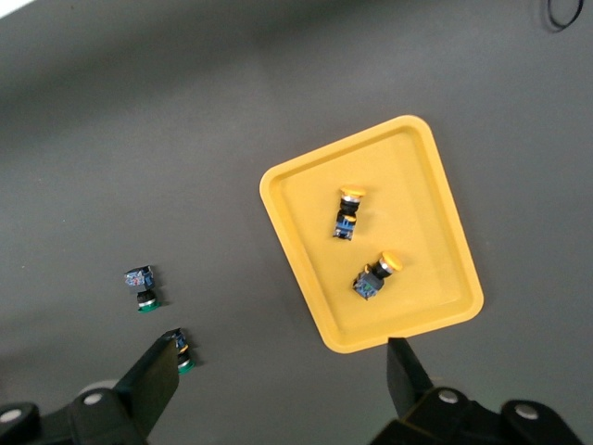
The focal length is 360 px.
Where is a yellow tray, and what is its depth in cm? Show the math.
Position in the image: (406, 213)
Edges: (291, 266), (456, 210)
Span in the image = sqrt((456 - 291)^2 + (266 - 210)^2) = 174 px
Physical span ≈ 26.4 cm
Depth = focal length * physical span / span in the image = 360 * 26.4 / 174 = 54.6 cm
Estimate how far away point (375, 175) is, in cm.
55.2
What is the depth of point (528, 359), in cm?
59.5
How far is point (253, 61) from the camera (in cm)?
53.7
